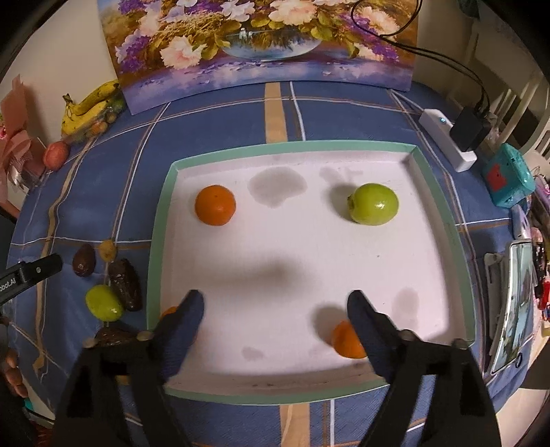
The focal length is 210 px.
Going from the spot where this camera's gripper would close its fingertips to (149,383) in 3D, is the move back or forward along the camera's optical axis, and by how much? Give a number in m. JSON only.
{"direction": "back", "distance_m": 0.084}

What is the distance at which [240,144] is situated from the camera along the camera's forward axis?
0.236 m

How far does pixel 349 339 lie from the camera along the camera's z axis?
0.128 meters

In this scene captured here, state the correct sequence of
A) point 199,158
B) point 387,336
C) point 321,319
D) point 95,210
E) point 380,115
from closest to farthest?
point 387,336 → point 321,319 → point 199,158 → point 95,210 → point 380,115

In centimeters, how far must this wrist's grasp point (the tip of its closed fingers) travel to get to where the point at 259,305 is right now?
4.9

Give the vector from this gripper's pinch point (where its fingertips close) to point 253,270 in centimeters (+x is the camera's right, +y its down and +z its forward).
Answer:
(-1.9, -0.7, 5.4)

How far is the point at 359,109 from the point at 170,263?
1.074 ft

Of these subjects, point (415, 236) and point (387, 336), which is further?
point (415, 236)

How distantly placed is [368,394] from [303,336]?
86 millimetres

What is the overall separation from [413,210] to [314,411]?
0.224 meters

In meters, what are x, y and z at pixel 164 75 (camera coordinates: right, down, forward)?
(-0.203, -0.299, 0.267)

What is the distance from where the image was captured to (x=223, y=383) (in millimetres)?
146

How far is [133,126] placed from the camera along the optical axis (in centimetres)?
29.8

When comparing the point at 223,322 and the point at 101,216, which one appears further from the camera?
the point at 101,216

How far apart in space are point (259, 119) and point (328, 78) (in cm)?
18.1

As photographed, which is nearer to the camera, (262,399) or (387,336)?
(387,336)

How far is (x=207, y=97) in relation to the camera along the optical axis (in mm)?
303

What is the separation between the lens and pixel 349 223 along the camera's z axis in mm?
194

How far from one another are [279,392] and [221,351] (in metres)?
0.061

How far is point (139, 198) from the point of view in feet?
0.744

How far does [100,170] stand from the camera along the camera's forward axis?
0.260m

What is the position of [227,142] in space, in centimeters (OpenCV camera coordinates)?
(-5.8, -11.7, 24.1)

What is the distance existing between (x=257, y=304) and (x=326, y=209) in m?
0.109

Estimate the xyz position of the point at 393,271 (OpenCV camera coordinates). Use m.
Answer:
(0.111, 0.033, 0.173)

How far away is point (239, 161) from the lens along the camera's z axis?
21.6 centimetres

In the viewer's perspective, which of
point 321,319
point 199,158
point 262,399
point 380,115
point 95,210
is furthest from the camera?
point 380,115

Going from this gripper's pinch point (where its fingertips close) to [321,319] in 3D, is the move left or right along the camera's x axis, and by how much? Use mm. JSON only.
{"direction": "right", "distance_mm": 38}
